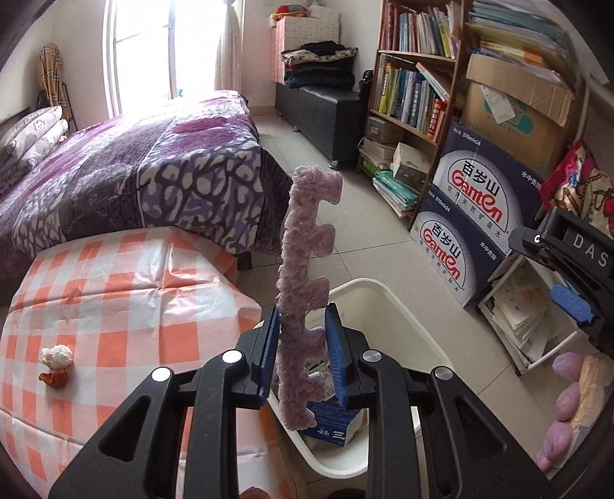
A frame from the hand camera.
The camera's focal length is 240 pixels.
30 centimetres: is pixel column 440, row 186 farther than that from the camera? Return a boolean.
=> true
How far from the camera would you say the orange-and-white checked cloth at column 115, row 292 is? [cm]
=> ~28.8 centimetres
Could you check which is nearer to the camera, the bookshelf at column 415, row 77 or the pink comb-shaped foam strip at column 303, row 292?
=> the pink comb-shaped foam strip
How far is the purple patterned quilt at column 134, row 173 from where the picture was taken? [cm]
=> ~40.0 centimetres
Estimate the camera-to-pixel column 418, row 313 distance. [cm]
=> ~61.7 centimetres
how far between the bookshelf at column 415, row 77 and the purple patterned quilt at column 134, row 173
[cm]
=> ~99.3 centimetres
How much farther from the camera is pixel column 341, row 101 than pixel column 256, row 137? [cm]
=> ~32.2 centimetres
